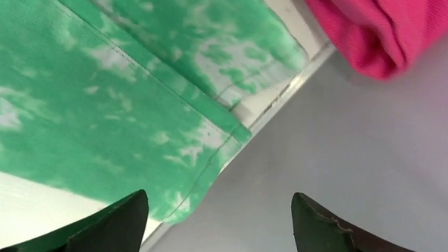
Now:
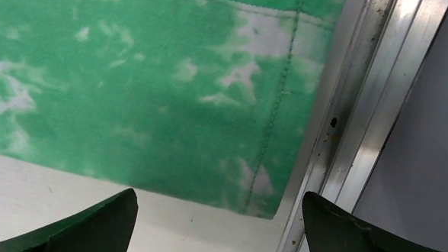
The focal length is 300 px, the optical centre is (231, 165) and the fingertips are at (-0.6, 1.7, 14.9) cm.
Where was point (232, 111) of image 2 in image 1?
[181, 167]
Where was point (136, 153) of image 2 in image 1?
[108, 178]
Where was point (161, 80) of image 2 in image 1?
[142, 138]
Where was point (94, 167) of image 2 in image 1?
[64, 180]
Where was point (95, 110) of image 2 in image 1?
[80, 142]
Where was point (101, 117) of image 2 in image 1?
[85, 148]
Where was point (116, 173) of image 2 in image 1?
[84, 187]
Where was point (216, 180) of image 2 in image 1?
[158, 200]
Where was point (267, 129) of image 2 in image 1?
[195, 181]
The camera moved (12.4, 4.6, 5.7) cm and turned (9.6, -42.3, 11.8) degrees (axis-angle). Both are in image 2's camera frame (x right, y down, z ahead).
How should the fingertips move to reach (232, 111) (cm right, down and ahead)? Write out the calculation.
Same point in image 1: (181, 167)
Lens distortion: small
Corrected for the turn = (181, 167) rotated by (-9.6, 42.3, -11.8) degrees = (433, 210)
Parallax in x = 433 − 232 = 201 px
Pixels from centre = 433 − 231 = 202 px
Depth = (focal length × move right − pixels from centre × move ahead) / parallax = (300 × 12.4 − 202 × 5.7) / 201 = (3720 − 1151.4) / 201 = 2568.6 / 201 = 12.8 cm
Right of the camera = (x − centre x) × depth / focal length = (232 − 231) × 12.8 / 300 = 0.0 cm
Down from the camera = (y − centre y) × depth / focal length = (111 − 165) × 12.8 / 300 = -2.3 cm
Offset = (right, down, depth) − fingertips = (0.0, -2.3, 12.8) − (-0.6, 1.7, 14.9) = (0.6, -4.0, -2.1) cm
Is that point where the fingertips would close? no
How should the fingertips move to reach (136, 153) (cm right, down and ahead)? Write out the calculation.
Same point in image 1: (108, 178)
Lens distortion: small
Corrected for the turn = (108, 178) rotated by (-9.6, 42.3, -11.8) degrees = (350, 232)
Parallax in x = 350 − 136 = 214 px
Pixels from centre = 350 − 231 = 119 px
Depth = (focal length × move right − pixels from centre × move ahead) / parallax = (300 × 12.4 − 119 × 5.7) / 214 = (3720 − 678.3) / 214 = 3041.7 / 214 = 14.2 cm
Right of the camera = (x − centre x) × depth / focal length = (136 − 231) × 14.2 / 300 = -4.5 cm
Down from the camera = (y − centre y) × depth / focal length = (153 − 165) × 14.2 / 300 = -0.6 cm
Offset = (right, down, depth) − fingertips = (-4.5, -0.6, 14.2) − (-0.6, 1.7, 14.9) = (-3.9, -2.3, -0.7) cm
Is that point where the fingertips would close? no
